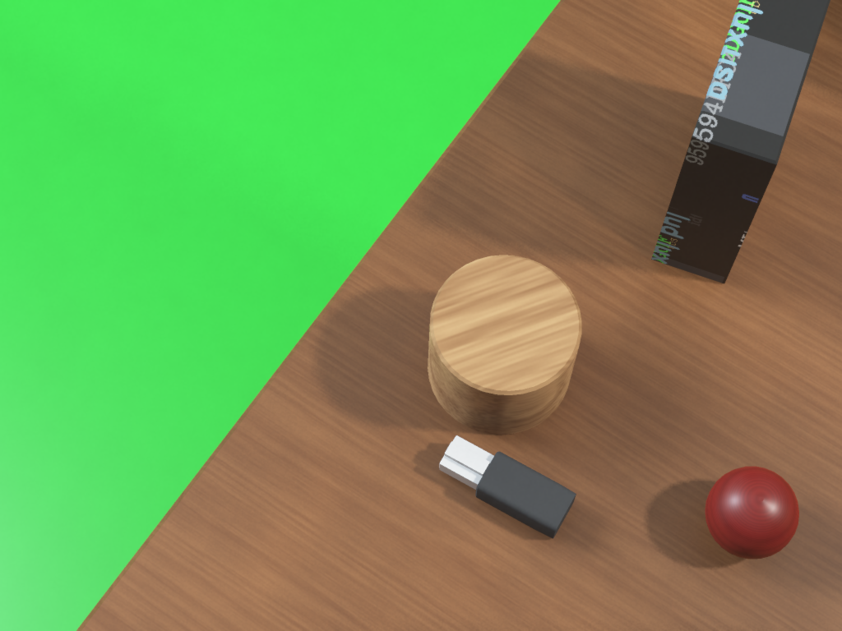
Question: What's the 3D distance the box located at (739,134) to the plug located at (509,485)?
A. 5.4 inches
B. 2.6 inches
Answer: A. 5.4 inches

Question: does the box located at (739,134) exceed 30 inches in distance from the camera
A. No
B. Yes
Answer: A. No

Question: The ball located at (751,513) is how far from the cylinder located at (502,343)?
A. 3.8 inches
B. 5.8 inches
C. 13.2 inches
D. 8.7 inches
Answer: A. 3.8 inches

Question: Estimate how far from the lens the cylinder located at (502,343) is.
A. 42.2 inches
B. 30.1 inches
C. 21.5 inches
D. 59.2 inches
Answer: C. 21.5 inches

